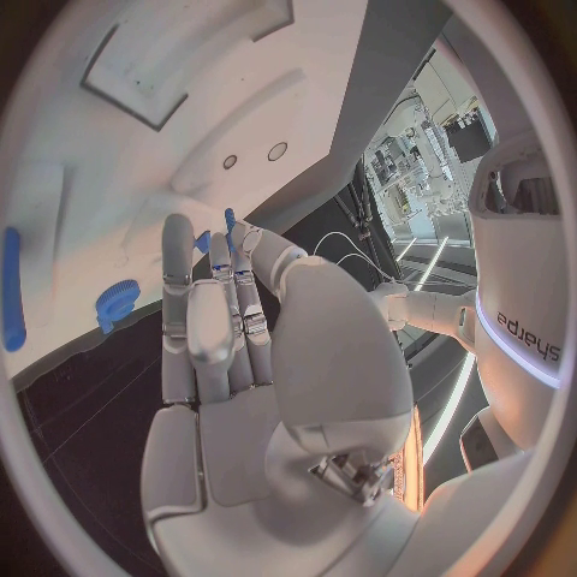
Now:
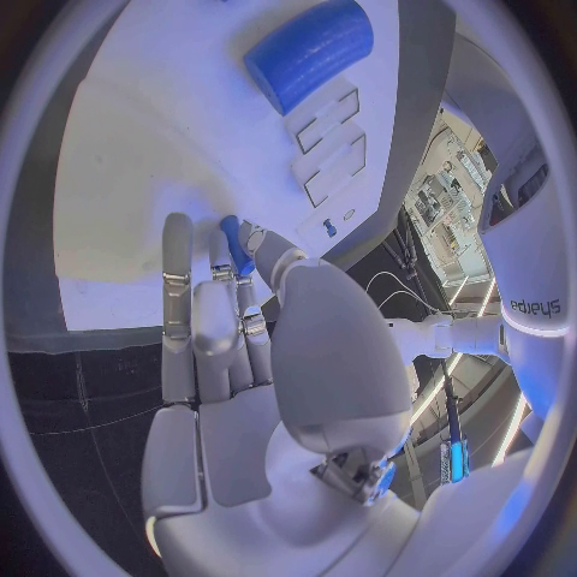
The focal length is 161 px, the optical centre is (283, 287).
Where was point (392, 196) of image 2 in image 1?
[353, 139]
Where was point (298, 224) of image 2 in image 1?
[170, 173]
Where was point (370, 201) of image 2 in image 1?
[320, 136]
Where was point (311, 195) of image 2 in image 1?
[132, 102]
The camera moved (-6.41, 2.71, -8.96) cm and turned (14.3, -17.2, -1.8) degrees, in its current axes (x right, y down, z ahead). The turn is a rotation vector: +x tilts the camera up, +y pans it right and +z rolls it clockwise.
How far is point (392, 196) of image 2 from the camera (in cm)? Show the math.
Same point in image 1: (353, 139)
Lens distortion: too large to triangulate
Depth by eye: about 29.3 cm
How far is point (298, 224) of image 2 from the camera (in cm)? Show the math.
Same point in image 1: (170, 173)
Lens distortion: too large to triangulate
Depth by eye: about 20.2 cm
